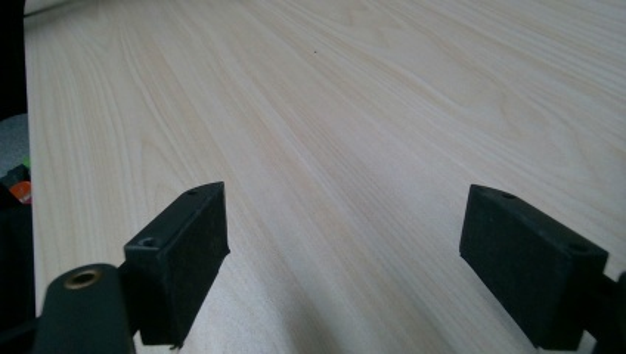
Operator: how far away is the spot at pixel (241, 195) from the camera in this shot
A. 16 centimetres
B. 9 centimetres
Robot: A
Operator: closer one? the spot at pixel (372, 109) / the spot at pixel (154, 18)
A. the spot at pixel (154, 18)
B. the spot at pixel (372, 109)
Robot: B
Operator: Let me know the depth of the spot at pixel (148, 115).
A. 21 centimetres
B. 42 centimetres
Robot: A
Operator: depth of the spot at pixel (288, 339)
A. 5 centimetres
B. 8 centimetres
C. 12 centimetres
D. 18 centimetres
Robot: C
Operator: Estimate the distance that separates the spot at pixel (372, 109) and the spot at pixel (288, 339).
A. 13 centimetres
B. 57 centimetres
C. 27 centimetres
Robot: A
